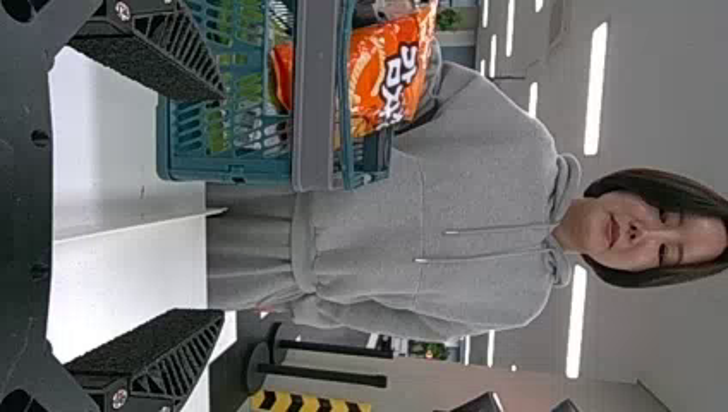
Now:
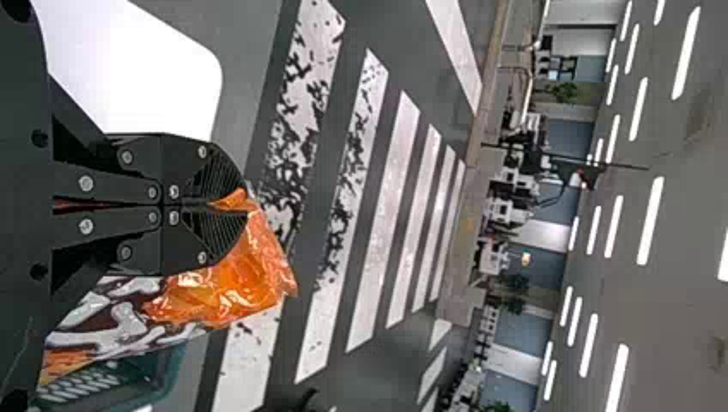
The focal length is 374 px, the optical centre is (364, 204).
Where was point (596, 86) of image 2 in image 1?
[472, 10]
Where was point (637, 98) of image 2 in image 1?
[508, 15]
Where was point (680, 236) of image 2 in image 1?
[555, 128]
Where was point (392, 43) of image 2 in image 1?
out of view
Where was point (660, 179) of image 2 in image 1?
[534, 84]
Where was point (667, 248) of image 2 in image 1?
hidden
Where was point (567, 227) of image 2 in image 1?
hidden
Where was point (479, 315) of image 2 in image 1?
hidden
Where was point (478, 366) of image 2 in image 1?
hidden
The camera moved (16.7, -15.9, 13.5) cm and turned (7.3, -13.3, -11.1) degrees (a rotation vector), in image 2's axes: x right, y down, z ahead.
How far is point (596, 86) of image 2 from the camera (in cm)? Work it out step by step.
In image 1: (472, 10)
Lens distortion: small
Corrected for the turn = (472, 10) rotated by (-7.3, 13.3, 11.1) degrees = (600, 83)
Disparity in x = 600 - 596 = 4 px, too small to triangulate
Estimated depth ~ 1240.1 cm
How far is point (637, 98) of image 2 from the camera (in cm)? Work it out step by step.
In image 1: (508, 15)
Lens distortion: small
Corrected for the turn = (508, 15) rotated by (-7.3, 13.3, 11.1) degrees = (642, 92)
Disparity in y = 92 - 98 = -6 px, too small to triangulate
Estimated depth ~ 737.5 cm
